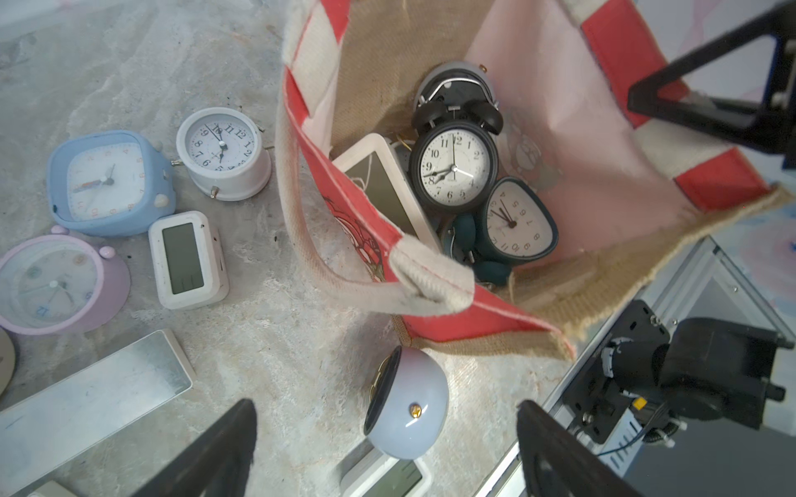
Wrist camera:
Input: Would the gripper have to move left or right to meet the bag at (x=565, y=56)?
Output: right
Input: Moving forward 25 cm along where it's aimed, does the hand stay short of the pink round clock at (x=64, y=280)? Write 1 for yes and 0 for no.
Output: 0
Input: What's the remaining forward stroke to the blue square clock at (x=109, y=174)? Measure in cm.
Output: 21.3 cm
